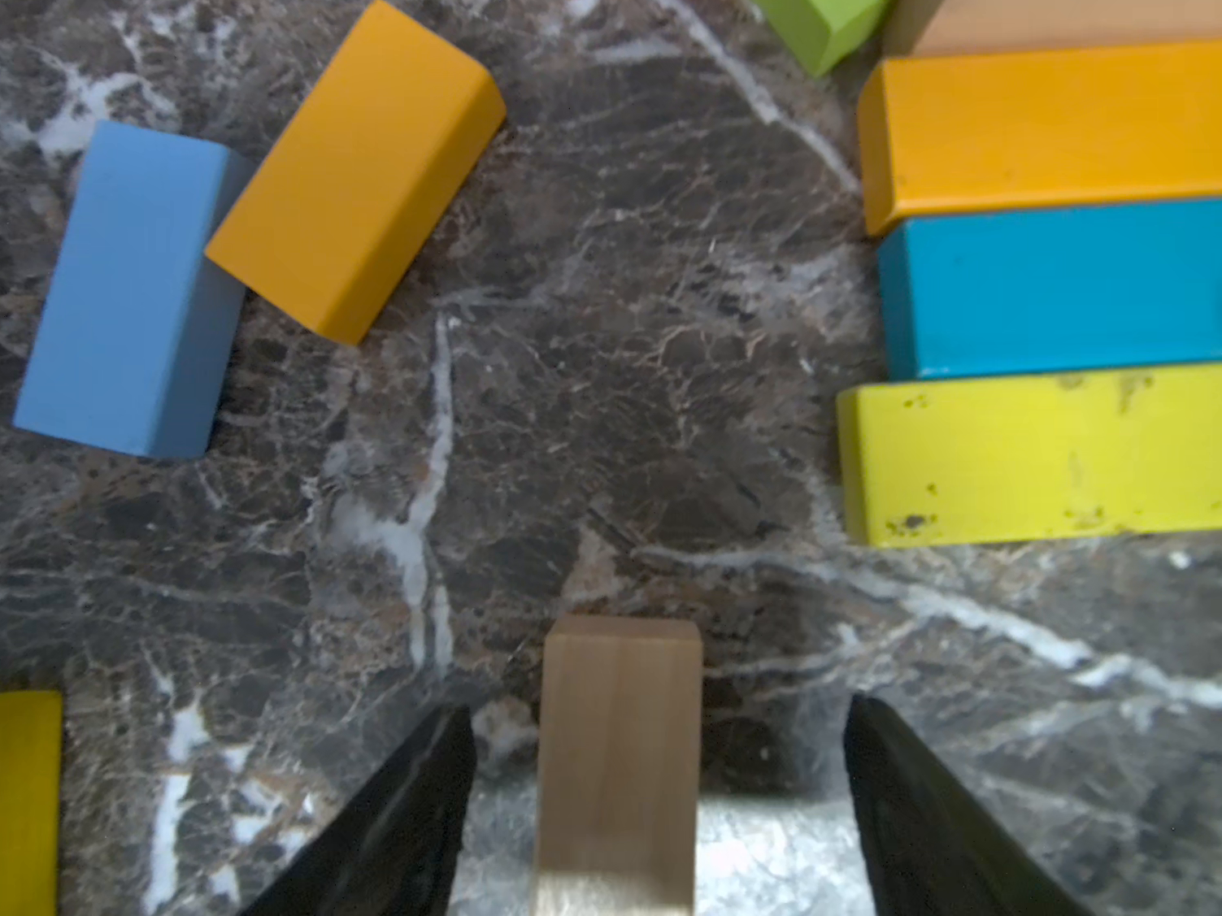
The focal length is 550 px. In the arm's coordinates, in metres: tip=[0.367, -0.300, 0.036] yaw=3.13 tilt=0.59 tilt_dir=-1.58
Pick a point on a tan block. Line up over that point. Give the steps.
Tan block: at (618, 769)
Spot straight below the gripper: (651, 716)
Error right in the picture ≈ -0.006 m
Error up in the picture ≈ -0.009 m
Picture right, in the arm's axes = (cos(yaw), sin(yaw)) = (cos(3.13), sin(3.13)) = (-1.000, 0.012)
Picture up, in the arm's axes = (-sin(yaw), cos(yaw)) = (-0.012, -1.000)
Move = error right × picture right + error up × picture up = -0.006 × (-1.000, 0.012) + (-0.009) × (-0.012, -1.000) = (0.006, 0.009) m
Target = tip + move = (0.367, -0.300) + (0.006, 0.009) = (0.373, -0.291) m
Length of the move = √(0.006² + 0.009²) = 0.011 m
Lined up before moving (within 0.02 m)? 0.011 < 0.02, so yes
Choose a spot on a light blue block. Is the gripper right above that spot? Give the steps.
Light blue block: at (129, 297)
Spot straight below the gripper: (651, 716)
Error right in the picture ≈ -0.103 m
Error up in the picture ≈ 0.074 m
Picture right, in the arm's axes = (cos(yaw), sin(yaw)) = (cos(3.13), sin(3.13)) = (-1.000, 0.012)
Picture up, in the arm's axes = (-sin(yaw), cos(yaw)) = (-0.012, -1.000)
Move = error right × picture right + error up × picture up = -0.103 × (-1.000, 0.012) + 0.074 × (-0.012, -1.000) = (0.102, -0.075) m
Target = tip + move = (0.367, -0.300) + (0.102, -0.075) = (0.469, -0.375) m
Length of the move = √(0.102² + (-0.075)²) = 0.127 m
Lined up (within 0.02 m)? 0.127 ≥ 0.02, so no
